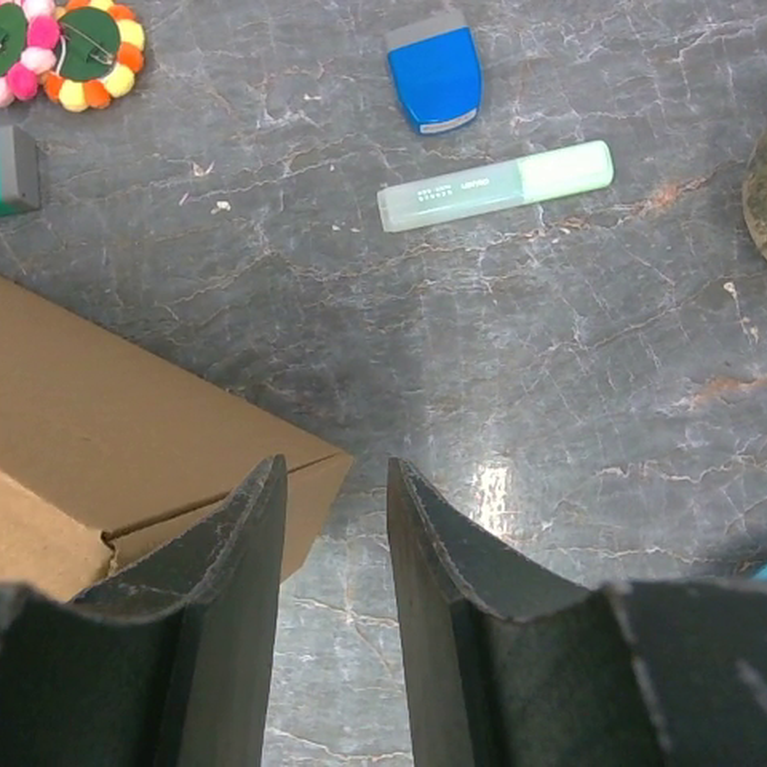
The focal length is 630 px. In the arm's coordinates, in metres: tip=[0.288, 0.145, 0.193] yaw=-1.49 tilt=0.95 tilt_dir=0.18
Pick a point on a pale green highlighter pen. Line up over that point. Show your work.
Pale green highlighter pen: at (494, 186)
Going straight down, the gripper lands at: (387, 451)
Gap right in the image ≈ 0.058 m
Gap up in the image ≈ 0.132 m
Image right, in the arm's axes = (cos(yaw), sin(yaw)) = (cos(-1.49), sin(-1.49)) = (0.081, -0.997)
Image up, in the arm's axes = (-sin(yaw), cos(yaw)) = (0.997, 0.081)
Move = gap right × image right + gap up × image up = 0.058 × (0.081, -0.997) + 0.132 × (0.997, 0.081) = (0.136, -0.047) m
New position = tip + move = (0.288, 0.145) + (0.136, -0.047) = (0.424, 0.098) m
Length of the move = √(0.136² + (-0.047)²) = 0.144 m
Already lined up (within 0.02 m)? 0.144 ≥ 0.02, so no
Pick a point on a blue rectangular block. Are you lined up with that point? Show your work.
Blue rectangular block: at (432, 72)
Going straight down, the gripper lands at: (387, 451)
Gap right in the image ≈ 0.027 m
Gap up in the image ≈ 0.189 m
Image right, in the arm's axes = (cos(yaw), sin(yaw)) = (cos(-1.49), sin(-1.49)) = (0.081, -0.997)
Image up, in the arm's axes = (-sin(yaw), cos(yaw)) = (0.997, 0.081)
Move = gap right × image right + gap up × image up = 0.027 × (0.081, -0.997) + 0.189 × (0.997, 0.081) = (0.191, -0.012) m
New position = tip + move = (0.288, 0.145) + (0.191, -0.012) = (0.479, 0.133) m
Length of the move = √(0.191² + (-0.012)²) = 0.191 m
Lined up (within 0.02 m)? 0.191 ≥ 0.02, so no
